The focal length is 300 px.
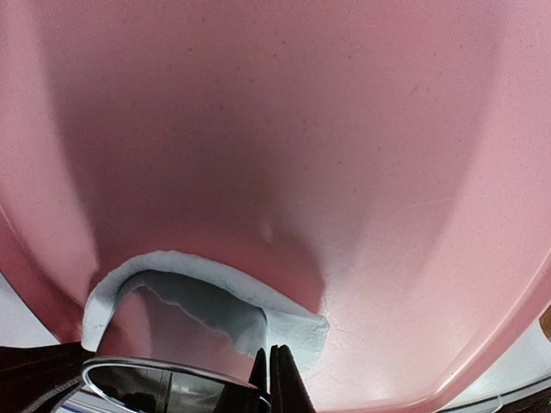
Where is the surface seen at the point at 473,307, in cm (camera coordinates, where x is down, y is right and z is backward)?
(3.7, 7.5, -8.6)

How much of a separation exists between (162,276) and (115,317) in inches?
0.82

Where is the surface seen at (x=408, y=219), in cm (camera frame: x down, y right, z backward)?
(0.3, 3.3, -6.5)

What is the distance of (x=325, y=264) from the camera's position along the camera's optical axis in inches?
2.93

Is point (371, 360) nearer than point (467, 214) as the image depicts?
No

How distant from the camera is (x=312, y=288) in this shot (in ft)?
0.264

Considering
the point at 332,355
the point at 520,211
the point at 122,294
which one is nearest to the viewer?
the point at 520,211

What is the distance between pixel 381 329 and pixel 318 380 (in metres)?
0.050

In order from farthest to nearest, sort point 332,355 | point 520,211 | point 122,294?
point 332,355
point 122,294
point 520,211

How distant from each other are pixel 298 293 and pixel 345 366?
0.058 meters

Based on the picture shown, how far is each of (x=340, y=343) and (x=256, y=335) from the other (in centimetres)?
3.6

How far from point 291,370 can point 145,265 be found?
0.051 metres

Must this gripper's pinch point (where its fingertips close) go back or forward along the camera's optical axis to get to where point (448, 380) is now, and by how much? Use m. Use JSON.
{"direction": "forward", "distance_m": 0.042}

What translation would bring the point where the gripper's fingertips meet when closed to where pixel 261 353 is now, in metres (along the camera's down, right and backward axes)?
(-0.007, -0.005, 0.011)

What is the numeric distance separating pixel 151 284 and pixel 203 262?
0.020m

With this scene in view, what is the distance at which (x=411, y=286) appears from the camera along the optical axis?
0.079 metres

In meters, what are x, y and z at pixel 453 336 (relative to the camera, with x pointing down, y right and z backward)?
(0.053, 0.076, -0.098)

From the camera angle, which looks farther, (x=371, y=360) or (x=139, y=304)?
(x=371, y=360)

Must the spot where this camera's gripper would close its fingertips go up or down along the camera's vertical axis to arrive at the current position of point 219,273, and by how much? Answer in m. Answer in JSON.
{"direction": "up", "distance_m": 0.033}

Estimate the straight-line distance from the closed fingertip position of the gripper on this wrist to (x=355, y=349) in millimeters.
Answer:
32

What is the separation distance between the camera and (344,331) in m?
0.094

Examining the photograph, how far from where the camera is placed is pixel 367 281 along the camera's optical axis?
78mm

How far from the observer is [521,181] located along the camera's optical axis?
0.056 metres

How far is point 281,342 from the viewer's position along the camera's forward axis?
0.098 meters

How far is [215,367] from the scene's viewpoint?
6.8cm

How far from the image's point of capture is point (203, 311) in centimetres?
7.8

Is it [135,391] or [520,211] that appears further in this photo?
[135,391]
